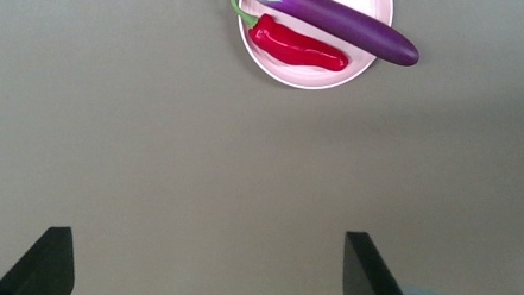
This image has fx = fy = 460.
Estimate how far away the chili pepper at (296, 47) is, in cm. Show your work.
Real size: about 14.9 cm
Opposite edges: (236, 13), (336, 71)
Size in pixels = sqrt((336 - 236)^2 + (71 - 13)^2) = 116 px
Distance = focal length * real size / size in pixels = 460 * 14.9 / 116 = 59.1 cm
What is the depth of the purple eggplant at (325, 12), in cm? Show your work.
Real size: about 3.6 cm
Opposite edges: (319, 27), (331, 0)
Size in pixels = sqrt((331 - 319)^2 + (27 - 0)^2) = 30 px
Distance = focal length * real size / size in pixels = 460 * 3.6 / 30 = 55.2 cm
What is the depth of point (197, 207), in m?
0.663
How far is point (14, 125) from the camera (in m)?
0.637
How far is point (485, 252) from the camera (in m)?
0.683
